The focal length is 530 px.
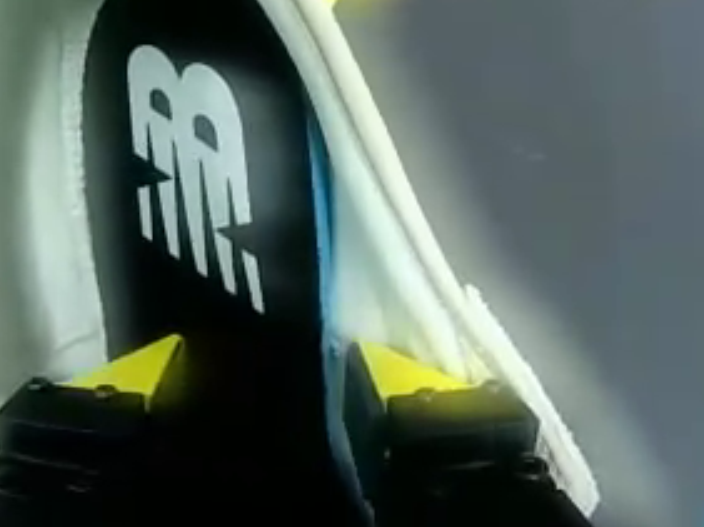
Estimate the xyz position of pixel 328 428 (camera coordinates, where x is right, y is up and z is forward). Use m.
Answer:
(-0.005, -0.039, 0.119)

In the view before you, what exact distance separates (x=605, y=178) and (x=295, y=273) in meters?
0.141

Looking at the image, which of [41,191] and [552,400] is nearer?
[41,191]

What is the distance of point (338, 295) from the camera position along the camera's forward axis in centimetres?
10.9

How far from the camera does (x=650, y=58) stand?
0.185m

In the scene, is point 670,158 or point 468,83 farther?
point 670,158

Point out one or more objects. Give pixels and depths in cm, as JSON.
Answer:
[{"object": "smooth black insole", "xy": [203, 218], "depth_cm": 10.7}]

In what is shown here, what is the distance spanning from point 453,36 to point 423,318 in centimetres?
10.5

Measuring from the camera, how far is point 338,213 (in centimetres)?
10.1

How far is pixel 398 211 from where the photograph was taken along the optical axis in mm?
97

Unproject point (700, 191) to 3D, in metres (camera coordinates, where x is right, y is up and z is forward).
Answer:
(0.163, 0.023, 0.205)

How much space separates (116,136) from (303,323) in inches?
2.26

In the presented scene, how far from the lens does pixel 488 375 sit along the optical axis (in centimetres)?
10.6

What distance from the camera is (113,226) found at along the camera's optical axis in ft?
0.366

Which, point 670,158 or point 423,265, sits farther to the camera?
point 670,158

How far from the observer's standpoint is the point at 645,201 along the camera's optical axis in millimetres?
196

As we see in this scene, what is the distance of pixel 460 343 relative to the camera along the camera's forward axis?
0.351ft

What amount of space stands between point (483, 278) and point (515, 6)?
0.097 metres
